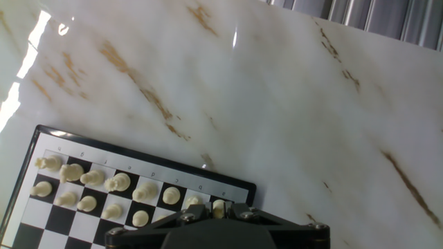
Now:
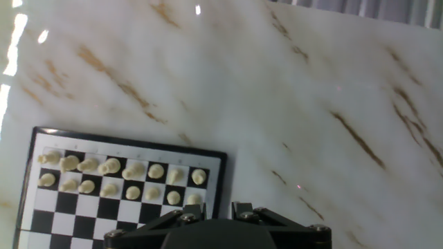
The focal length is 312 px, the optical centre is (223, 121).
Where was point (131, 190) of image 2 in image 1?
[139, 215]
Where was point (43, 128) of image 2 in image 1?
[48, 128]
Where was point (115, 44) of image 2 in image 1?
[144, 45]
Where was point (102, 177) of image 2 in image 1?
[106, 194]
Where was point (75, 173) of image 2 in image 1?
[76, 185]
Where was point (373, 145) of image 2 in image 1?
[427, 196]
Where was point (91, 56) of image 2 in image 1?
[115, 54]
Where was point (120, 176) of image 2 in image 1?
[129, 196]
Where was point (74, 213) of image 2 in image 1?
[67, 234]
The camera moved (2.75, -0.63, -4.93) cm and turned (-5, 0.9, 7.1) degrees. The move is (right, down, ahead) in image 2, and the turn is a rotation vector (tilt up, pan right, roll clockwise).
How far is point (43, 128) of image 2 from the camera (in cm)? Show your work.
In image 1: (48, 128)
Lens distortion: small
Without the rotation = (48, 128) rotated by (5, -0.9, -7.1) degrees = (42, 123)
Shift in y = 123 - 128 = -5 px, too small to triangulate
Depth: about 34.0 cm
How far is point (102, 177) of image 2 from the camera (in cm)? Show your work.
In image 1: (106, 194)
Lens distortion: small
Without the rotation = (106, 194) rotated by (5, -0.9, -7.1) degrees = (111, 180)
Shift in x = 111 - 102 = 9 px, too small to triangulate
Depth: about 33.7 cm
